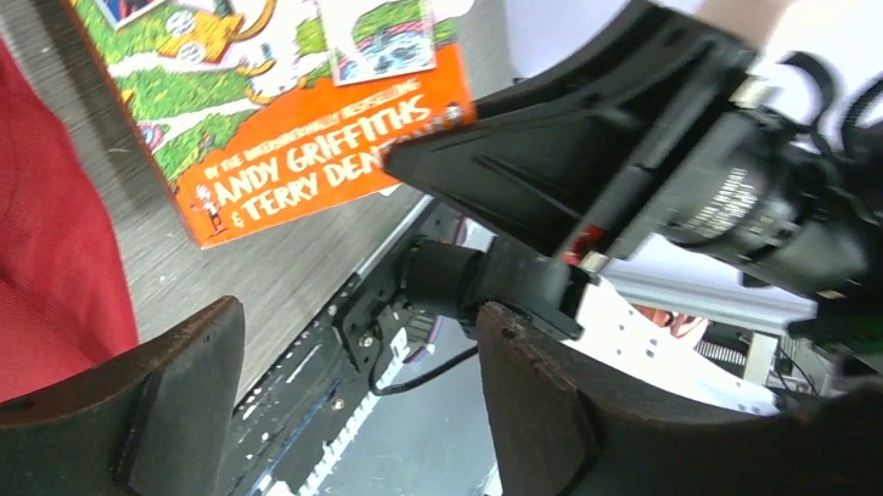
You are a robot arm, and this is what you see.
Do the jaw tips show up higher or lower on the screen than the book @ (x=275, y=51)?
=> Lower.
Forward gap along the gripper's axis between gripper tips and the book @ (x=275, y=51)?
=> 0.101 metres.
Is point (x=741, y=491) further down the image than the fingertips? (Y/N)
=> Y.
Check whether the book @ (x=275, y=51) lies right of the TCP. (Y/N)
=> N.
